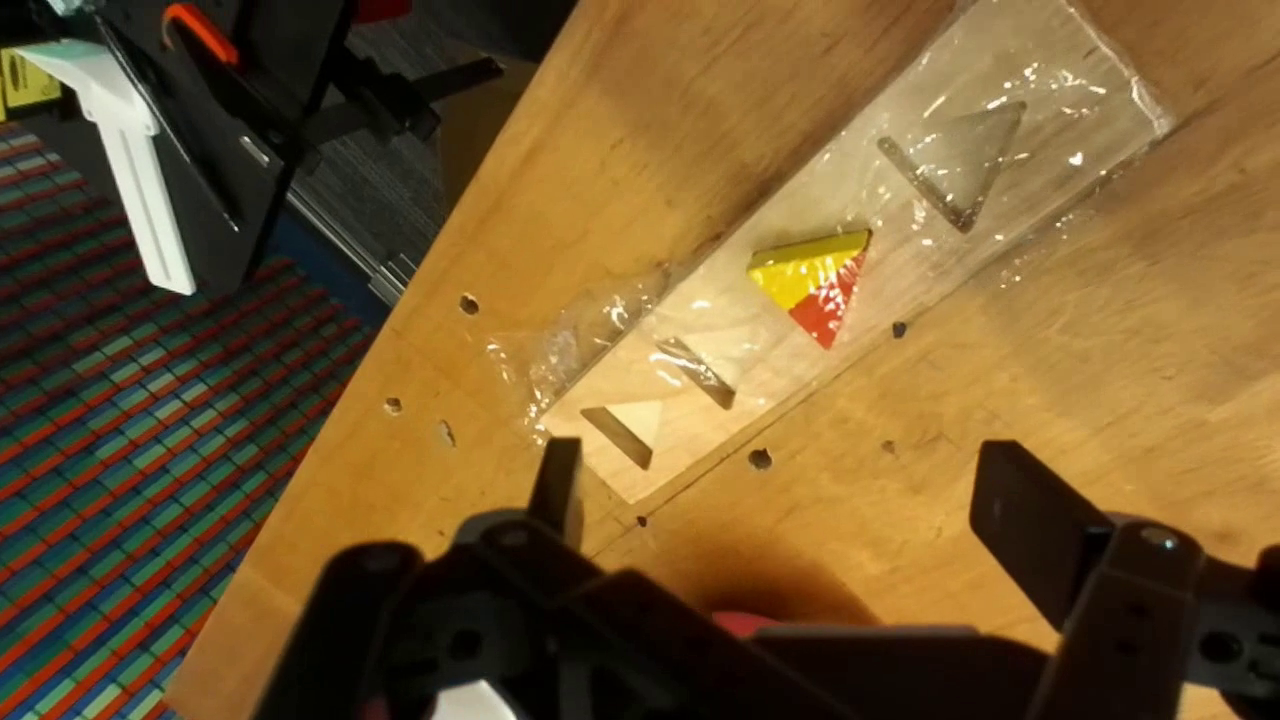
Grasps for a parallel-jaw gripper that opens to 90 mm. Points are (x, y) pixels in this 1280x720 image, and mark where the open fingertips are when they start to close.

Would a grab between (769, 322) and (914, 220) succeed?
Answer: Yes

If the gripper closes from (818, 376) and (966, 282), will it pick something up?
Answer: No

